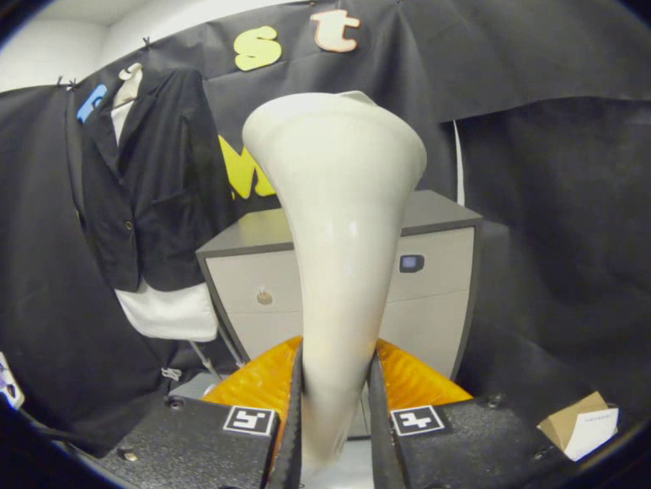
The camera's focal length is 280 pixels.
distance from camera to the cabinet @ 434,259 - 476 mm
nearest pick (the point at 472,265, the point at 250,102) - the point at 472,265
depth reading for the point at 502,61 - 439 mm
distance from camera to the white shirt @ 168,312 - 608 mm
